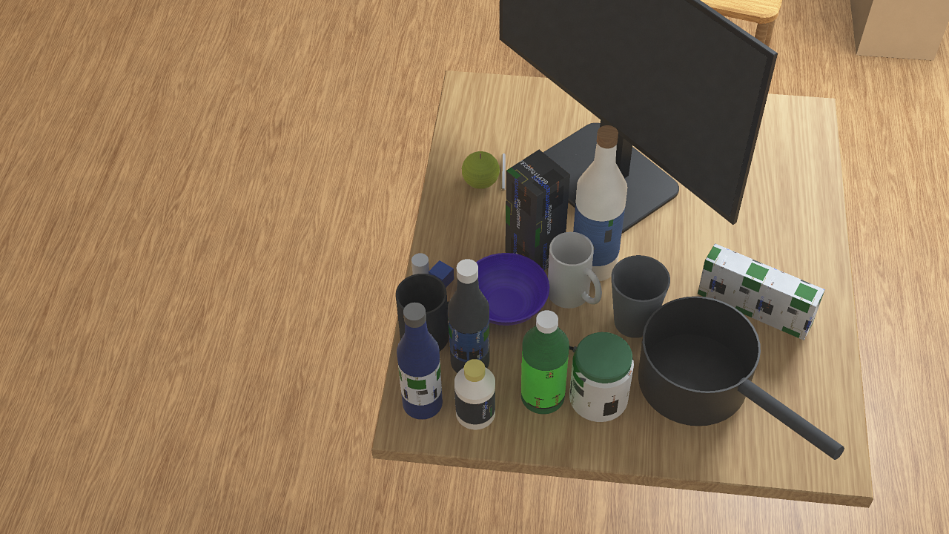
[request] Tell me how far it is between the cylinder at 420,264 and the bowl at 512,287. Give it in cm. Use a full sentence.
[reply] distance from the cylinder at 420,264 to the bowl at 512,287 is roughly 15 centimetres
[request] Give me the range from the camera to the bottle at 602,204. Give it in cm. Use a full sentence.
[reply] The picture puts the bottle at 602,204 at a depth of 179 centimetres.
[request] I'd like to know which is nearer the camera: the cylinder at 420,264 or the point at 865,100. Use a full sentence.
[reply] When the cylinder at 420,264 and the point at 865,100 are compared by distance to the camera, the closer is the cylinder at 420,264.
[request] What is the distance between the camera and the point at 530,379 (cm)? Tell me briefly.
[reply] The point at 530,379 sits 172 centimetres from the camera.
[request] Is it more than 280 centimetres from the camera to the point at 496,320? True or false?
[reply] False
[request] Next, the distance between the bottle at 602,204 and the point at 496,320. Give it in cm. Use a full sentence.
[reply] The actual distance between the bottle at 602,204 and the point at 496,320 is close to 24 centimetres.
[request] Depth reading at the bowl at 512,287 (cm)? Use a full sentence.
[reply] Looking through the camera, the bowl at 512,287 is about 192 centimetres away.
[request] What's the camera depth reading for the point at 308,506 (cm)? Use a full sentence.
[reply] The range from the camera to the point at 308,506 is 267 centimetres.
